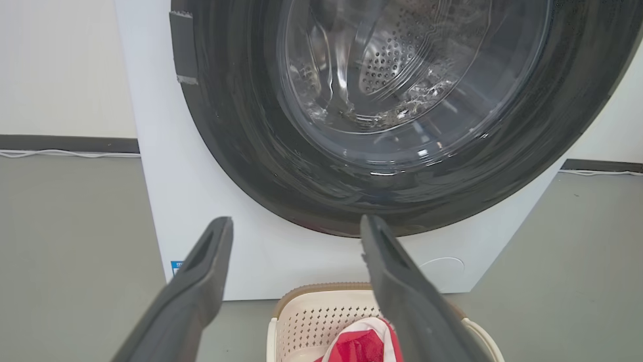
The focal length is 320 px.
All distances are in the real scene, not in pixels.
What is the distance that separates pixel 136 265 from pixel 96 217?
189 mm

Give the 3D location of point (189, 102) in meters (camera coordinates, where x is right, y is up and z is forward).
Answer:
(-0.143, 0.085, 0.334)

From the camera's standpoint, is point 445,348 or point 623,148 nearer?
point 445,348

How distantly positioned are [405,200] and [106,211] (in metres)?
0.686

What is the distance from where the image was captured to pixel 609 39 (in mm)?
341

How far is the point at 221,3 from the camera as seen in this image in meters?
0.290

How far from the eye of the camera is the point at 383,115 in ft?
1.429

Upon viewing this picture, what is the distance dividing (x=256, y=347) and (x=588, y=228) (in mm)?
950

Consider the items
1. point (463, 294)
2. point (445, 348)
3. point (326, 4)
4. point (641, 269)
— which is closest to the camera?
point (445, 348)

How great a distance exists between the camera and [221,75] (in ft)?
1.080

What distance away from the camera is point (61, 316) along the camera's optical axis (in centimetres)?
51.9

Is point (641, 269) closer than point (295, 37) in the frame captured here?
No

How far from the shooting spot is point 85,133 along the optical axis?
898 mm

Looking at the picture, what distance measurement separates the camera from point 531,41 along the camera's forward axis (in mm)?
368

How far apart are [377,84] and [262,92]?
15.1 centimetres

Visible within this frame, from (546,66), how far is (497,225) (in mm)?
276

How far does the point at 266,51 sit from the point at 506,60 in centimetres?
28.7

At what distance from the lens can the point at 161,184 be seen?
1.340 ft

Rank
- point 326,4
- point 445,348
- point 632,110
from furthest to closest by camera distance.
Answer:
point 632,110 → point 326,4 → point 445,348

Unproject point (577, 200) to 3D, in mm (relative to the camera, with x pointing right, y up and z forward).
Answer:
(792, -61, 1013)

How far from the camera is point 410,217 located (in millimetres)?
471

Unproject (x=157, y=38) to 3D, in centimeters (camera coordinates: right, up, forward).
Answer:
(-16.5, 14.4, 30.6)

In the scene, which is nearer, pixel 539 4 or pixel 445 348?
pixel 445 348
